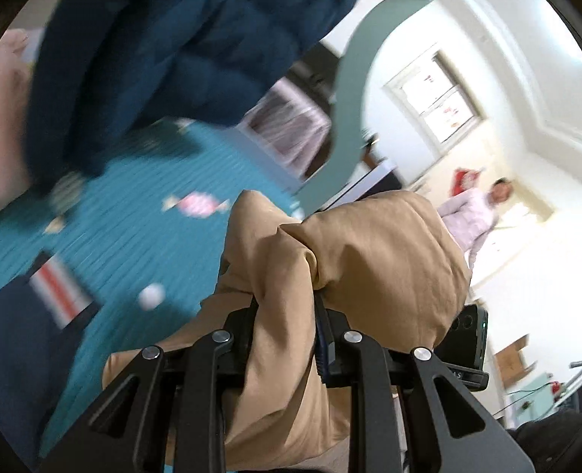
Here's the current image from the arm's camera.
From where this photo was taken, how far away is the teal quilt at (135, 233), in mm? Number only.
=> 350
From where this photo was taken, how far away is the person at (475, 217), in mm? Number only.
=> 1347
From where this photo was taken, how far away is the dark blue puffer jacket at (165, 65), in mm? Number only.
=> 223
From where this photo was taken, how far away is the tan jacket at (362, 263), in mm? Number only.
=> 114
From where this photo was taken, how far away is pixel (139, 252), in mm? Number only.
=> 337
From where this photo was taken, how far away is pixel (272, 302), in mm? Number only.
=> 88
